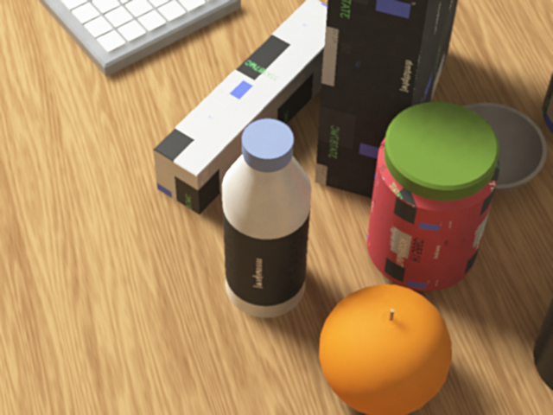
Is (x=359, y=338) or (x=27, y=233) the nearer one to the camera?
(x=359, y=338)

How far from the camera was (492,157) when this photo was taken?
737 millimetres

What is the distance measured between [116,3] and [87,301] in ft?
0.883

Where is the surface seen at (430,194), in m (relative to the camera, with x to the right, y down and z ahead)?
(0.095, -0.008, 0.729)

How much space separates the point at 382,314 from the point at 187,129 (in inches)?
8.35

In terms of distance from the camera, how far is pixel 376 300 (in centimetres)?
72.7

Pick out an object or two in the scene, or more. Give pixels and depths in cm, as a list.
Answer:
- bottle [266, 222]: 71.5 cm
- jar [432, 195]: 73.0 cm

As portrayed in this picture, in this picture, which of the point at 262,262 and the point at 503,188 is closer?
the point at 262,262

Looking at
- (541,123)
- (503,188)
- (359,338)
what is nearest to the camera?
(359,338)

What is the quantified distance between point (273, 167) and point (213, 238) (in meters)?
0.163

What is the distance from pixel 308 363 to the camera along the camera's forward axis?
78.4cm

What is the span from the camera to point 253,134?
69.5 centimetres

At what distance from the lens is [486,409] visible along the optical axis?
0.767 m

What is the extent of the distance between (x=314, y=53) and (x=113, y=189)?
0.590 ft

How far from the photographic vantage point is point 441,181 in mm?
725

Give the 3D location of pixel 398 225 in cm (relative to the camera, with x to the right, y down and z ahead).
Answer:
(7.9, 1.1, 76.4)

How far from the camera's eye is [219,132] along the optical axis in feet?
2.748

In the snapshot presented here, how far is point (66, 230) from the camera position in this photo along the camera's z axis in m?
0.844
